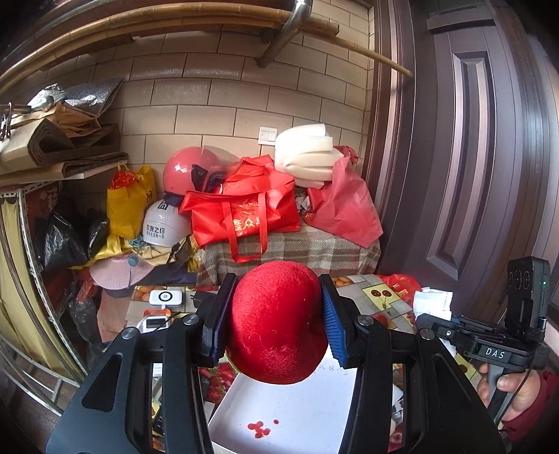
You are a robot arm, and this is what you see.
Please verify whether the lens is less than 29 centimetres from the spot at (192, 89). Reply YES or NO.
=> NO.
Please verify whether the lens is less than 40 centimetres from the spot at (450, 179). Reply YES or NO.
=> NO.
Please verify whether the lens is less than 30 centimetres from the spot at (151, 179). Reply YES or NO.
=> NO.
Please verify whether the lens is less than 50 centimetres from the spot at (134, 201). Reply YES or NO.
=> NO.
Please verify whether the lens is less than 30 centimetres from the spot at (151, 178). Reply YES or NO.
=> NO.
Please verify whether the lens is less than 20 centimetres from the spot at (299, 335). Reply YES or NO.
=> YES.
